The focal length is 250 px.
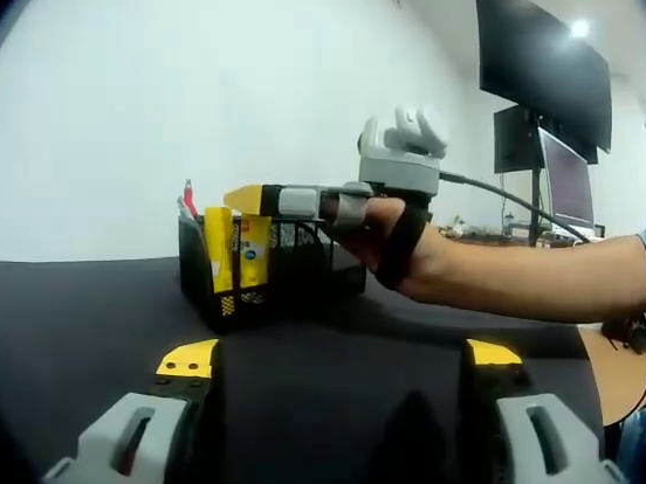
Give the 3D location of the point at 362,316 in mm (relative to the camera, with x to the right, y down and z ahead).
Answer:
(43, 83, 266)

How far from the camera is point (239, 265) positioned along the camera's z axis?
232mm

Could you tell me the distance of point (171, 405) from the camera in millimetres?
60

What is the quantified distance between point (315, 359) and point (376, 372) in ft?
0.159

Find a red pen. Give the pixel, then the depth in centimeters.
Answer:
(190, 200), 27.9 centimeters

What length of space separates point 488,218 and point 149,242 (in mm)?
2463

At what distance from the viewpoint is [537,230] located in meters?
0.709

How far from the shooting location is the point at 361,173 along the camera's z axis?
0.616ft

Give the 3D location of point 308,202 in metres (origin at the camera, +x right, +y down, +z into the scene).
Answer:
(-0.011, -0.029, 0.180)

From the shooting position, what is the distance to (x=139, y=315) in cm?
20.5

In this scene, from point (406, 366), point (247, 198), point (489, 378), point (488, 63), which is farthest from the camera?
point (488, 63)

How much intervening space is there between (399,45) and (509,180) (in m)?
1.699

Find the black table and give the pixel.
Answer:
[62,317]

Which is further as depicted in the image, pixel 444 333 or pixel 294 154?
pixel 294 154

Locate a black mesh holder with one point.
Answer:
[295,268]

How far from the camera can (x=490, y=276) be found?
0.546ft

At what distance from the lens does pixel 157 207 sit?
18.11 inches

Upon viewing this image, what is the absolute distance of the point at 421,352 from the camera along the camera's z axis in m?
0.185

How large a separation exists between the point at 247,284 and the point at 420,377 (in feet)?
0.578

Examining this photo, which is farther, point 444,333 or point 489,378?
point 444,333
